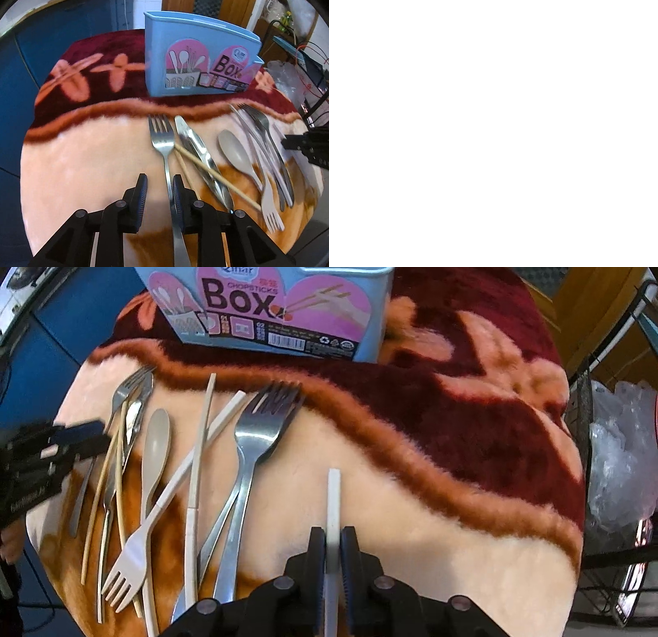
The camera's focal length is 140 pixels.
### Is it more than 20 centimetres from the camera to the steel fork near (164, 144)? True or false?
False.

### The table knife near (197, 150) and the white plastic fork near (270, 203): distance? In cm, please. Round it. Reply in plain English.
Just about 11 centimetres.

### How far do you reckon pixel (193, 217) is from the beige spoon near (237, 153)? In cm, please. Round it. Reply in plain English.
Roughly 10 centimetres in a straight line.

### Measure how far pixel (89, 145) and the steel fork near (164, 144) are from each other. In cm, please. Round it. Reply in plain English.
roughly 8 centimetres

### Is the blue utensil box near (197, 58) more distant from the camera than 30 centimetres? True or false?
False.

### depth of the beige spoon near (237, 153)
In cm, please. Round it. Reply in plain English.
The camera is 14 centimetres from the beige spoon near (237, 153).

